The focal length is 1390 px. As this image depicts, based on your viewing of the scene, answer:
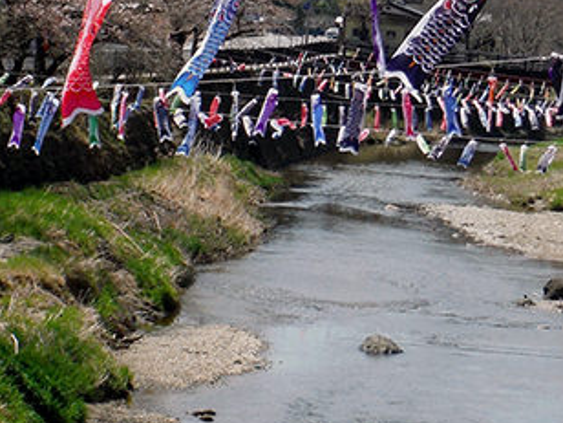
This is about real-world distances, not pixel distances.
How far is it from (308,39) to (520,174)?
15.5 metres

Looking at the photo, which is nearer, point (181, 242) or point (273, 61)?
point (181, 242)

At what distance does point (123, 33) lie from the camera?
42757mm

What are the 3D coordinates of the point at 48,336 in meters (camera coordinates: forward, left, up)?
(20.92, 3.42, -1.83)

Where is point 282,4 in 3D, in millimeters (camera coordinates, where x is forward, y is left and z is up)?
(77781, -57, 11515)

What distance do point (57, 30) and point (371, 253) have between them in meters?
10.1

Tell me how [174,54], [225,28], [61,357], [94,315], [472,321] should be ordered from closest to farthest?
[225,28] < [61,357] < [94,315] < [472,321] < [174,54]

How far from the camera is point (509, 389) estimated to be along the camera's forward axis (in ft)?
75.9

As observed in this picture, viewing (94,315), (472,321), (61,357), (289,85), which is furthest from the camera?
(289,85)

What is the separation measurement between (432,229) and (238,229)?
8.04m

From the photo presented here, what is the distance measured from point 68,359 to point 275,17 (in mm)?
49763

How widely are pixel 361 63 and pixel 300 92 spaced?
615 centimetres

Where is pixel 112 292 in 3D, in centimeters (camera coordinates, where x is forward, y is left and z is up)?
(2644, 315, -150)

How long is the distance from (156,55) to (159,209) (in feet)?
40.4

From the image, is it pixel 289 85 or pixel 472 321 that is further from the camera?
pixel 289 85

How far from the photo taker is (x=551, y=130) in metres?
73.9

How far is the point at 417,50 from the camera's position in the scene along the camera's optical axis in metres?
16.0

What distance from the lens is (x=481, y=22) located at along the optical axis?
7897 centimetres

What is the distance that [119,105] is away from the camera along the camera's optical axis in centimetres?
2829

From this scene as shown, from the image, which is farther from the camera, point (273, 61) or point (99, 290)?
point (273, 61)

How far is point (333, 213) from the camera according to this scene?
146ft

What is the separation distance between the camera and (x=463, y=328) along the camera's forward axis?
2811 cm

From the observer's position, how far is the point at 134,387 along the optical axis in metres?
21.9
